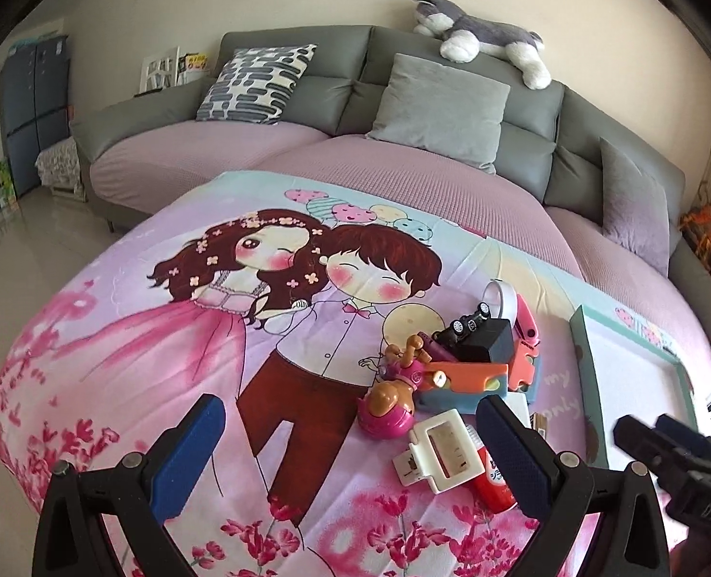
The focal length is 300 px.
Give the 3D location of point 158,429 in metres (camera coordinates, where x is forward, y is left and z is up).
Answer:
(0.150, 0.133, -0.093)

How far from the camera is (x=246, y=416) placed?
17.9 cm

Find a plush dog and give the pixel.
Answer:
(485, 35)

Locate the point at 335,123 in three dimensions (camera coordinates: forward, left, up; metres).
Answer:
(0.977, 0.072, 0.617)

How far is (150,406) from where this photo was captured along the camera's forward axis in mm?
160

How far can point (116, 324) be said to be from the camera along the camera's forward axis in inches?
7.88

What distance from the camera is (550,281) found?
0.376 metres

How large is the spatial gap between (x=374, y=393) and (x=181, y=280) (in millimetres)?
221

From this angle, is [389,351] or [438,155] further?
[438,155]

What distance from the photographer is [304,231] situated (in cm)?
34.6

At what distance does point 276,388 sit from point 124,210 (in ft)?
3.154

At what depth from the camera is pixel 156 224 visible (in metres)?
0.322

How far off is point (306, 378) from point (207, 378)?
2.97 inches

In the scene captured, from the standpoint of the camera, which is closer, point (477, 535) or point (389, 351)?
point (477, 535)

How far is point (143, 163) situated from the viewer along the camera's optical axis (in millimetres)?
642

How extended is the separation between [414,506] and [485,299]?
0.222m

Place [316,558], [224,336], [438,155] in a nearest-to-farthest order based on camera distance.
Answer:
1. [316,558]
2. [224,336]
3. [438,155]

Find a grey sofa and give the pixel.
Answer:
[447,64]

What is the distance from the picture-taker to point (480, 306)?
260 mm
